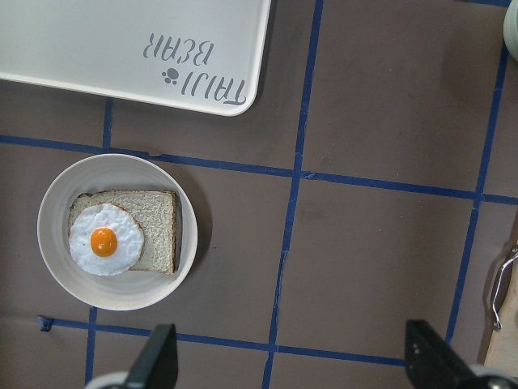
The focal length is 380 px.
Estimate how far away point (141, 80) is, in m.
0.463
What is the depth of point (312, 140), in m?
0.472
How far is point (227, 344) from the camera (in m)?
0.507
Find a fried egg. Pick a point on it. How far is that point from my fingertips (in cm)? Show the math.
Where the fingertips would meet: at (288, 330), depth ~ 16.0 cm
Fried egg: at (107, 237), depth ~ 45.6 cm
Ahead = object depth - fingertip depth = 45.6 - 16.0 = 29.6 cm
Right of the fingertips ~ -19.8 cm
Down from the fingertips ~ -0.6 cm
Total distance = sqrt(ahead**2 + right**2 + down**2) = sqrt(29.6**2 + (-19.8)**2 + (-0.6)**2) = 35.6 cm
